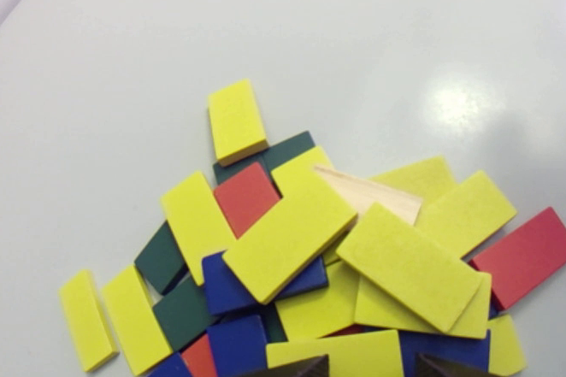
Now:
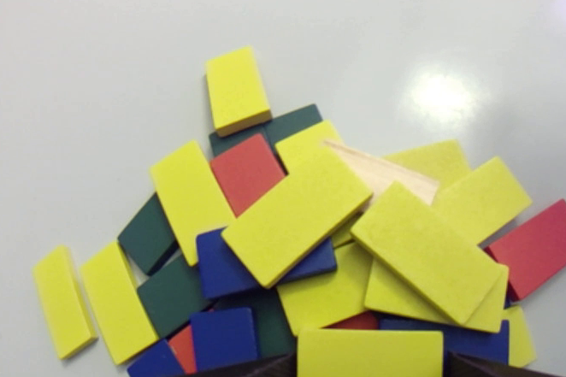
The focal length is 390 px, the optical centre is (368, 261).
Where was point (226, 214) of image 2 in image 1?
[228, 237]
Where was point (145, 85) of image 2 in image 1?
[154, 118]
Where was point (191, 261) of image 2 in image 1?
[198, 281]
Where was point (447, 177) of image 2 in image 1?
[433, 193]
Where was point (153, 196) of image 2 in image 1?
[164, 223]
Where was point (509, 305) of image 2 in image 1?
[496, 314]
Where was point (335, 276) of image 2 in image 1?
[327, 291]
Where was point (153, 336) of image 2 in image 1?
[167, 349]
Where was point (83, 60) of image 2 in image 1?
[96, 95]
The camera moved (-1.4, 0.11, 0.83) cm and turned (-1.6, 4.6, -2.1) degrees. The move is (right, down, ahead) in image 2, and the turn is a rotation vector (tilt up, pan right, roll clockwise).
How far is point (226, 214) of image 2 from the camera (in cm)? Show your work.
In image 1: (228, 237)
Lens distortion: too large to triangulate
Depth by eye ≈ 11.9 cm
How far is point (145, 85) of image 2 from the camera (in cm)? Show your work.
In image 1: (154, 118)
Lens distortion: too large to triangulate
Depth by eye ≈ 14.0 cm
